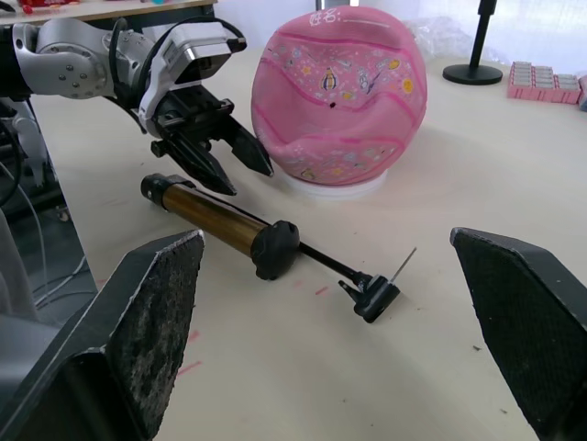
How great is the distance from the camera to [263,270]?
0.854 feet

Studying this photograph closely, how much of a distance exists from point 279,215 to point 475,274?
25.0 centimetres

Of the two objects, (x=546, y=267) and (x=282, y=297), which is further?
(x=282, y=297)

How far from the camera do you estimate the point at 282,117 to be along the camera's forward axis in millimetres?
336

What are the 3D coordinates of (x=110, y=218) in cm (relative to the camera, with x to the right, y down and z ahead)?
(-17.7, -0.1, 34.5)

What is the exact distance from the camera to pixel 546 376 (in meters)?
0.067

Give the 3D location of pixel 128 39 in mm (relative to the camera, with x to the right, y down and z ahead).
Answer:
(-151, -165, 326)

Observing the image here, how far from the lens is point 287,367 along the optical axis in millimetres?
212

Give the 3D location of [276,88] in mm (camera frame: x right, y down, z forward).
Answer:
(-17, -126, 349)

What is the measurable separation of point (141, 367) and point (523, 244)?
8.3 cm

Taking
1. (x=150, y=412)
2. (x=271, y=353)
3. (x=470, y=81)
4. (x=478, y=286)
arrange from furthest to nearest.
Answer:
(x=470, y=81) → (x=271, y=353) → (x=478, y=286) → (x=150, y=412)

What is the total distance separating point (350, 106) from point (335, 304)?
189mm

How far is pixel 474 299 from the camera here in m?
0.093

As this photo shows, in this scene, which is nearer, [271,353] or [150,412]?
[150,412]

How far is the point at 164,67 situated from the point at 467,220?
0.282 metres

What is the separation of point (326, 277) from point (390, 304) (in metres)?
0.050

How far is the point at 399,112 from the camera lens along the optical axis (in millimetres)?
287

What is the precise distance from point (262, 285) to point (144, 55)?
231mm

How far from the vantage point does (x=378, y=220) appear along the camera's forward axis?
31.9 centimetres

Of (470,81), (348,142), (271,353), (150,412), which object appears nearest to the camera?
(150,412)

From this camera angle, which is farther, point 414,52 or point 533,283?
point 414,52

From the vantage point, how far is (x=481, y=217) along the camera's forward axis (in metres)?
0.312

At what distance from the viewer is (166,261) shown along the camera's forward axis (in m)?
0.076
